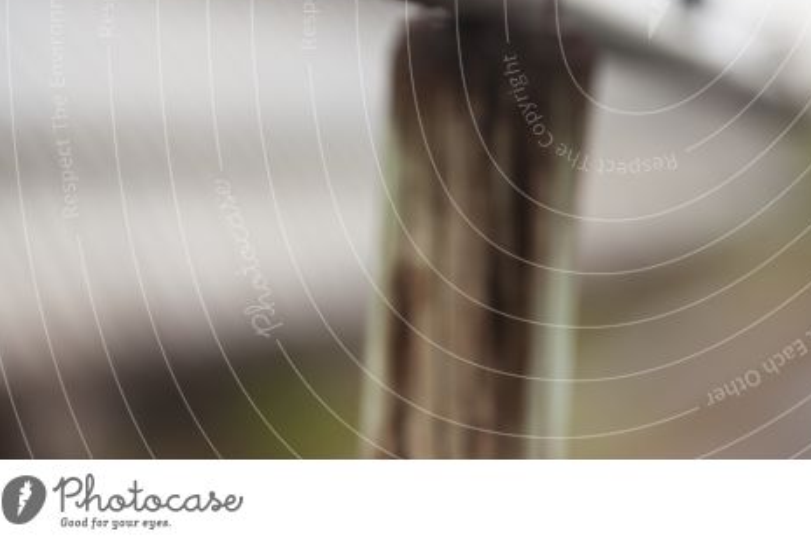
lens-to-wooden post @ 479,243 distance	824 millimeters
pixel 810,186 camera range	912 millimeters
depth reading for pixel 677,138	883 millimeters
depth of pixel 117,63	839 millimeters
